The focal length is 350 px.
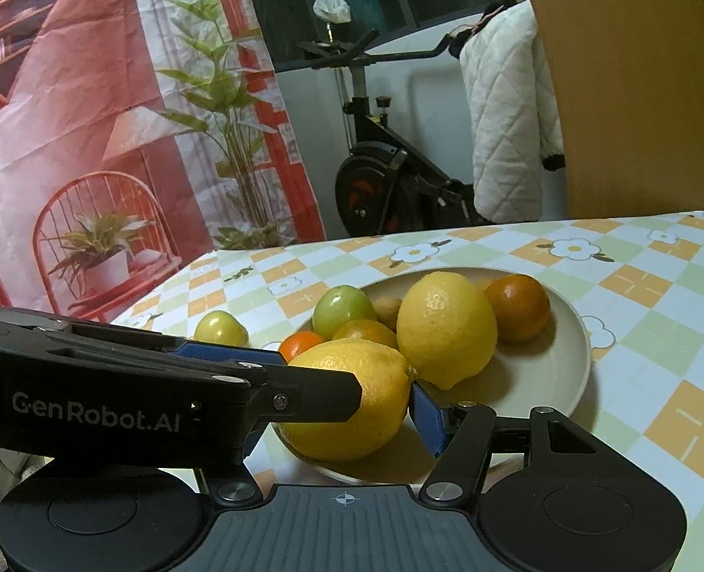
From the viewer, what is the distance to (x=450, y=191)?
2.771 ft

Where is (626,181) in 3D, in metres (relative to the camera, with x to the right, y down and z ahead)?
(0.420, -0.167, 0.402)

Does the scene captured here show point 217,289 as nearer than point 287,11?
Yes

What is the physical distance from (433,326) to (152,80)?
1056mm

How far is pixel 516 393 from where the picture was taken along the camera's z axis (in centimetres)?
17.2

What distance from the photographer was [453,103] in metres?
1.161

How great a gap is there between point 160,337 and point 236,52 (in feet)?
3.665

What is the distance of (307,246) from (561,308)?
1.294 ft

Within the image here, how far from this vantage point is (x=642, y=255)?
0.255 metres

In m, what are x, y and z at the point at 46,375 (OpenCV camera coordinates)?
(-0.052, 0.014, 0.042)

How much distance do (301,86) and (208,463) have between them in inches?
64.55

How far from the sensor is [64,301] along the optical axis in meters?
0.738

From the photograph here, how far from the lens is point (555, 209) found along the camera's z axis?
86.9 centimetres

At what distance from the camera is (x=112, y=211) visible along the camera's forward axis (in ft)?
2.612

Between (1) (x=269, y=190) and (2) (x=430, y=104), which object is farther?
(2) (x=430, y=104)

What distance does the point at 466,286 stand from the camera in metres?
0.180

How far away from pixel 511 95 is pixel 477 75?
4.68 inches

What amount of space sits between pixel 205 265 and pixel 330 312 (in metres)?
0.442

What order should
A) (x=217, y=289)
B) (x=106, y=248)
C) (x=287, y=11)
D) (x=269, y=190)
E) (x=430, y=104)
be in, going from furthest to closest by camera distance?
1. (x=287, y=11)
2. (x=430, y=104)
3. (x=269, y=190)
4. (x=106, y=248)
5. (x=217, y=289)

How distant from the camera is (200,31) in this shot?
0.807m

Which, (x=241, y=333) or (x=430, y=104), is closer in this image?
(x=241, y=333)

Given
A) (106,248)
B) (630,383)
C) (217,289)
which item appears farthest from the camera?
(106,248)

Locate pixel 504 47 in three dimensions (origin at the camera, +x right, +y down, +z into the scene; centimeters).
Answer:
(30.7, -48.4, 54.2)
